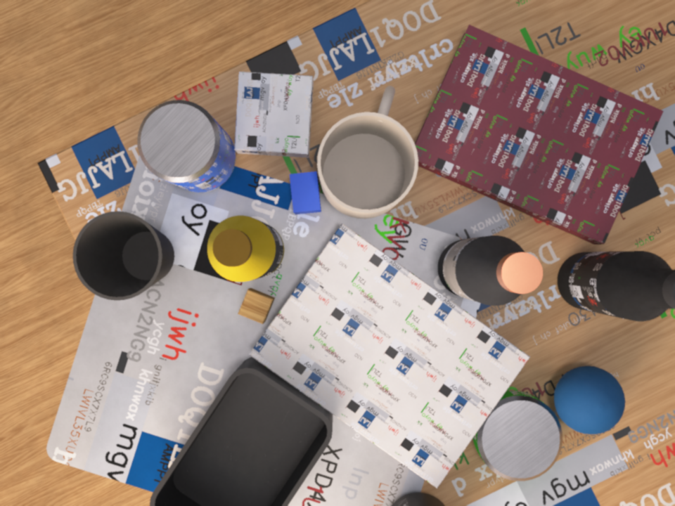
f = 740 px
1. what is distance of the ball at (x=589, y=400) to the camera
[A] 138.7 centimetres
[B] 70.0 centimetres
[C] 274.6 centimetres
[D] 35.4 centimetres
B
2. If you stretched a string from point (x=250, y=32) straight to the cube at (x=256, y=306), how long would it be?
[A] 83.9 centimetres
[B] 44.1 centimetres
A
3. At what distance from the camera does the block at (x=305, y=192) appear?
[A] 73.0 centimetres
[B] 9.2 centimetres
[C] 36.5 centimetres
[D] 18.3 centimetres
A
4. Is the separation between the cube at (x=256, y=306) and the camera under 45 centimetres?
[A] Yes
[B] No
B
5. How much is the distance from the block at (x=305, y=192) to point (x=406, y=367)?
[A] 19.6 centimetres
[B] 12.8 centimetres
A
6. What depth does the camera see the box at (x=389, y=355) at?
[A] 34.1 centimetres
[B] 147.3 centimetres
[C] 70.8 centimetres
C
